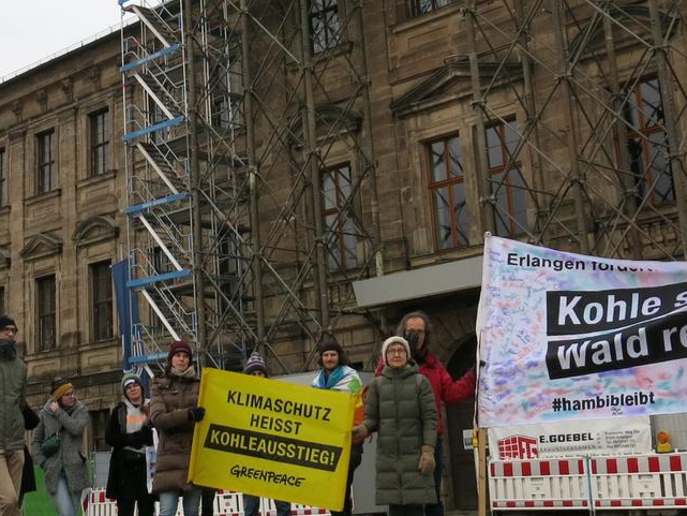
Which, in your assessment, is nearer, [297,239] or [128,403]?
[128,403]

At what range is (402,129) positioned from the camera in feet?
80.2

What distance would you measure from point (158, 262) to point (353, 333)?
24.8ft

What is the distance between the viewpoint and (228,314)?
26.0m

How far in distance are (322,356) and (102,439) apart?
22.0 meters

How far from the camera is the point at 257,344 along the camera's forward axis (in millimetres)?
24758

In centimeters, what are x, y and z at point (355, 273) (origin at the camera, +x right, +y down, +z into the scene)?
(22, 29, 2476)

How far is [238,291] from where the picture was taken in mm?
25551

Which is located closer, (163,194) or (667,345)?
(667,345)

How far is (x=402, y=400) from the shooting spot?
9882mm

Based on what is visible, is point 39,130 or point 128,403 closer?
point 128,403

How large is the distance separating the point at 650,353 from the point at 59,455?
6.20 m

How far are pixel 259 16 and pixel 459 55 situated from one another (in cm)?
587

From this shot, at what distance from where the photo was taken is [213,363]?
84.7ft

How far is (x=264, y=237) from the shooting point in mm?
26419

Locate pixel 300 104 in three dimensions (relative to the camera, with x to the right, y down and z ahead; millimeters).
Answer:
(-883, -3158, 25716)

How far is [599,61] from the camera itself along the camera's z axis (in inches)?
862

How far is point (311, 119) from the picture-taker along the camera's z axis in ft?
79.1

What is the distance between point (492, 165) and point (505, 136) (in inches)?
22.5

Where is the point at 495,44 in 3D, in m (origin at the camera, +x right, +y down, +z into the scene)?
(2.76, -3.90, 23.15)

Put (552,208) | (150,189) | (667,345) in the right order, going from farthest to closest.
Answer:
(150,189)
(552,208)
(667,345)

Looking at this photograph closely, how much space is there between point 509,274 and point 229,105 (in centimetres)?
1783

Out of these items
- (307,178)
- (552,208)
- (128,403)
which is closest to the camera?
(128,403)
